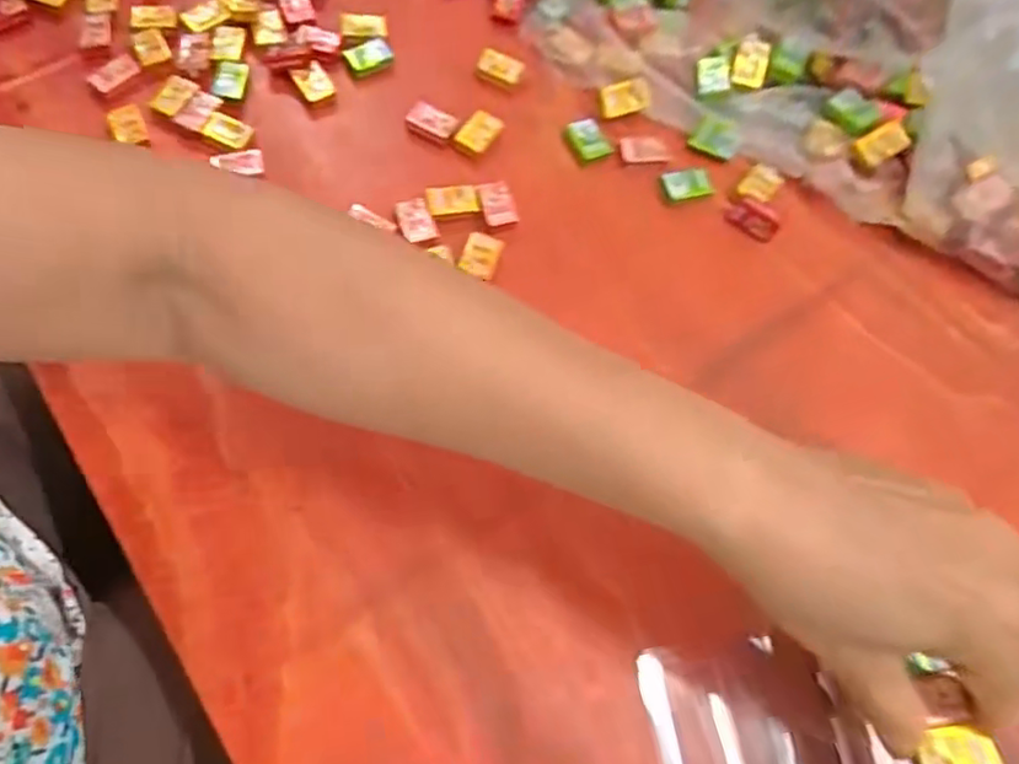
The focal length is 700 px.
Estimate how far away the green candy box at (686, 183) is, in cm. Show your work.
Endpoints: (660, 189), (710, 181)
Actual span ~ 2.8 cm
Span in the image = sqrt((710 - 660)**2 + (189 - 181)**2) = 51 px
Distance = focal length * actual span / span in the image = 700 * 2.8 / 51 = 38.4 cm
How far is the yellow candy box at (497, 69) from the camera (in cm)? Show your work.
Endpoints: (478, 59), (522, 77)
Actual span ~ 2.7 cm
Span in the image = sqrt((522 - 478)**2 + (77 - 59)**2) = 48 px
Distance = focal length * actual span / span in the image = 700 * 2.7 / 48 = 39.4 cm
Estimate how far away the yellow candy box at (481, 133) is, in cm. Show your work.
Endpoints: (493, 115), (464, 151)
Actual span ~ 2.6 cm
Span in the image = sqrt((493 - 464)**2 + (151 - 115)**2) = 46 px
Distance = focal length * actual span / span in the image = 700 * 2.6 / 46 = 39.6 cm
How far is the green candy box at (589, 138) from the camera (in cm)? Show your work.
Endpoints: (574, 120), (600, 160)
Actual span ~ 2.6 cm
Span in the image = sqrt((600 - 574)**2 + (160 - 120)**2) = 48 px
Distance = focal length * actual span / span in the image = 700 * 2.6 / 48 = 37.9 cm
